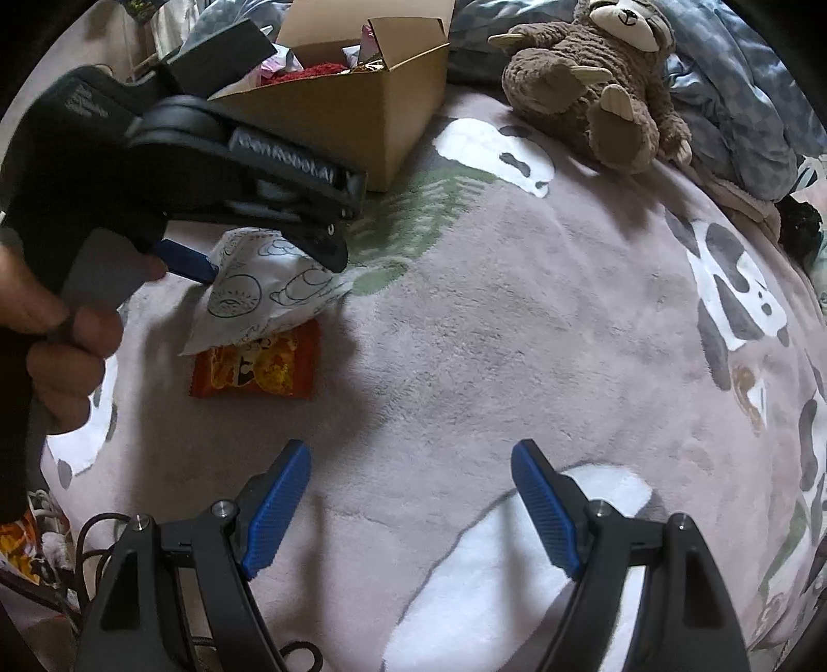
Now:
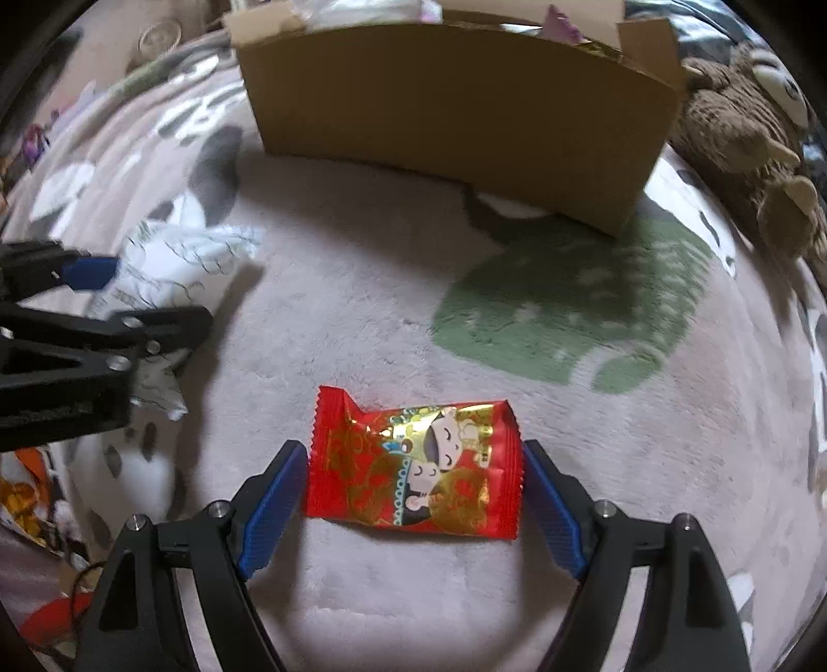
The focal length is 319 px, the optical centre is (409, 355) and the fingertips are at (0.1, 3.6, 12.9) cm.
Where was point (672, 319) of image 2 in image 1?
[424, 234]
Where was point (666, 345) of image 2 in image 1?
[415, 253]
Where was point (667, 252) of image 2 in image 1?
[433, 188]
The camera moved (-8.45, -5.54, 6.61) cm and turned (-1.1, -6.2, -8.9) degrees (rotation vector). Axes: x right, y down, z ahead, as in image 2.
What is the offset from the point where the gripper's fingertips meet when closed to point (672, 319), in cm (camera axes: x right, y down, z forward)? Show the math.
Match in image 1: (424, 234)
Lens distortion: too large to triangulate
Estimated depth ~ 11.3 cm
Right of the camera ~ 12.5 cm
Down from the camera ~ -1.7 cm
Offset = (right, down, depth) - fingertips = (12.5, -1.7, 11.3) - (0.1, 3.6, 12.9) = (12.4, -5.3, -1.6) cm
Between the fingers? no
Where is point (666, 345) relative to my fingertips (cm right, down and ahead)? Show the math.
Match in image 1: (415, 253)
Lens distortion: too large to triangulate
Estimated depth ~ 11.1 cm
Right of the camera ~ 11.8 cm
Down from the camera ~ -0.5 cm
Offset = (right, down, depth) - fingertips = (11.8, -0.5, 11.1) - (0.1, 3.6, 12.9) = (11.7, -4.1, -1.8) cm
Between the fingers? no
